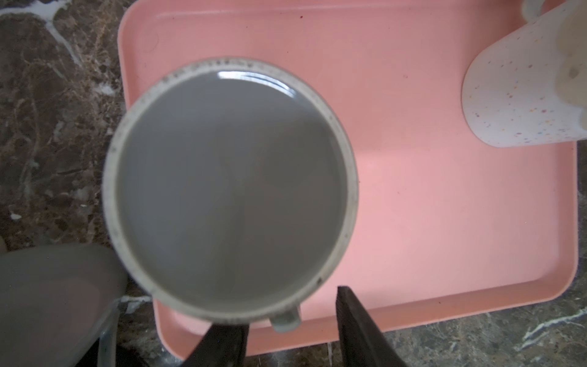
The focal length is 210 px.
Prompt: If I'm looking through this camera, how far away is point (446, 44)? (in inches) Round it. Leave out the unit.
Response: 7

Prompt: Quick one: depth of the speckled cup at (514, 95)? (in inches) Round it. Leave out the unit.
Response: 6

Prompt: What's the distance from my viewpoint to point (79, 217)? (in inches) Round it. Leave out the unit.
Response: 6

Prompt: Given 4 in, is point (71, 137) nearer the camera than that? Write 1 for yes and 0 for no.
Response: 0

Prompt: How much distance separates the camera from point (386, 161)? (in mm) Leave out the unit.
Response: 183

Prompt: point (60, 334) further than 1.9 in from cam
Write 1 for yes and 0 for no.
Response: 1

